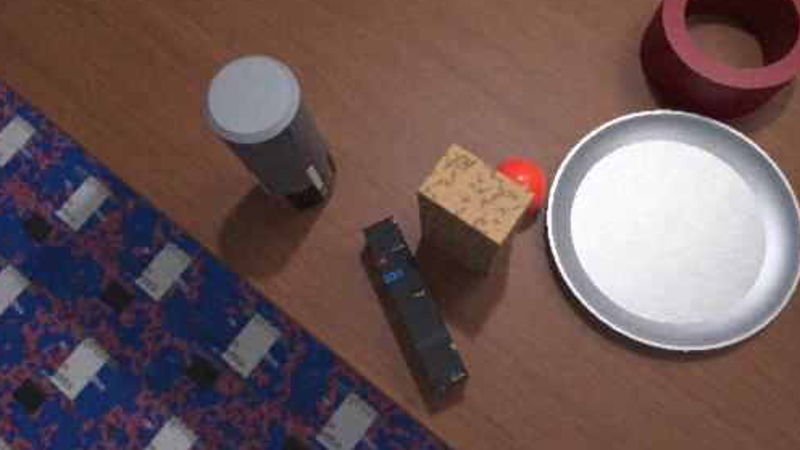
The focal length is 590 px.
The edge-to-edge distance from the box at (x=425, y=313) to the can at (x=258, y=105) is 4.3 cm.
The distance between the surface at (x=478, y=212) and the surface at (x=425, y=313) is 8.9 cm.
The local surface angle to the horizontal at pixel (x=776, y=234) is 26 deg.
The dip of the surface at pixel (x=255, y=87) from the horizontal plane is 0 deg.
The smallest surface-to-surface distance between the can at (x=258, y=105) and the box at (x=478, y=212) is 7.3 cm.
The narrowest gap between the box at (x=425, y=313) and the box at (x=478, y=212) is 1.4 cm.
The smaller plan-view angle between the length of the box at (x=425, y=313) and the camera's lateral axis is 66 deg.
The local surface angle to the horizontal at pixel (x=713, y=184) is 0 deg.
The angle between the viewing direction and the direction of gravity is 16 deg.
